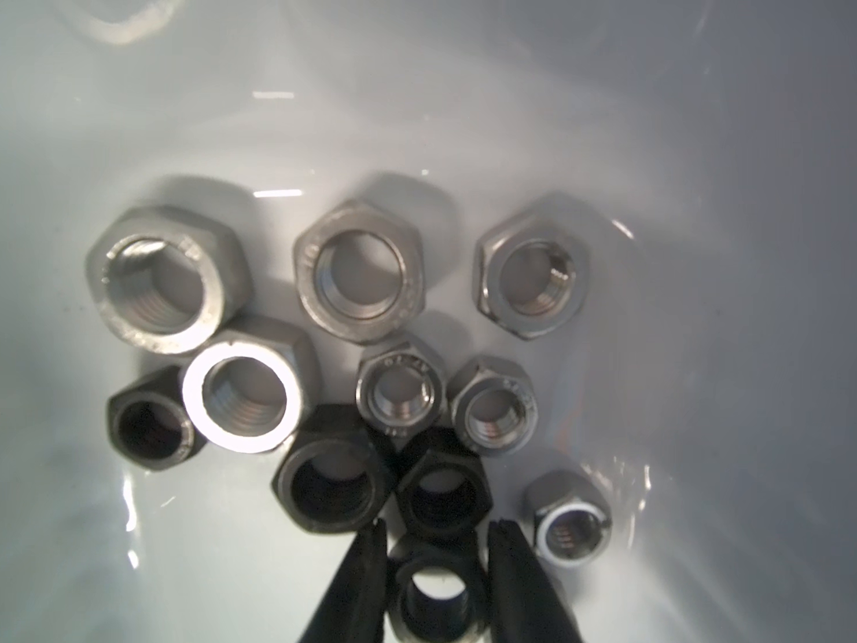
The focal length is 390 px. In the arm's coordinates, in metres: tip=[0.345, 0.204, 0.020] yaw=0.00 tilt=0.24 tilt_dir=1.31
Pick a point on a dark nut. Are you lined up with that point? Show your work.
Dark nut: at (436, 641)
Where the gripper would land: (423, 562)
Gap right in the picture: about 0.002 m
Gap up in the picture: about -0.004 m
Picture right, in the arm's axes = (cos(yaw), sin(yaw)) = (cos(0.00), sin(0.00)) = (1.000, 0.000)
Picture up, in the arm's axes = (-sin(yaw), cos(yaw)) = (0.000, 1.000)
Move = gap right * picture right + gap up * picture up = 0.002 * (1.000, 0.000) + (-0.004) * (0.000, 1.000) = (0.002, -0.004) m
Goal = tip + move = (0.345, 0.204) + (0.002, -0.004) = (0.347, 0.200) m
Length of the move = sqrt(0.002^2 + (-0.004)^2) = 0.004 m
Lined up (within 0.02 m)? 0.004 < 0.02, so yes
